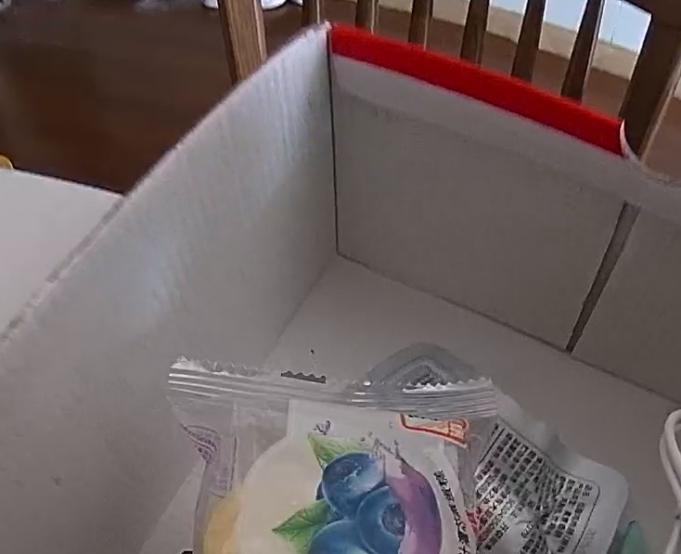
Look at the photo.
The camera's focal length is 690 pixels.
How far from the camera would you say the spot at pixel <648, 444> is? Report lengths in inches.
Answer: 8.8 in from the camera.
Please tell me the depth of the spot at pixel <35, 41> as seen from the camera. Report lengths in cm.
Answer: About 188.7 cm from the camera.
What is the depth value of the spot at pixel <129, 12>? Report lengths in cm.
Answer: About 193.2 cm from the camera.
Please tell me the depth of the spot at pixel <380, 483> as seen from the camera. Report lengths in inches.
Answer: The camera is 4.6 in from the spot at pixel <380, 483>.
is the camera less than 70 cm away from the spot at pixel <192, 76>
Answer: no
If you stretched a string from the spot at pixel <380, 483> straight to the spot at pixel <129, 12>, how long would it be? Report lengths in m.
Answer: About 2.103 m.
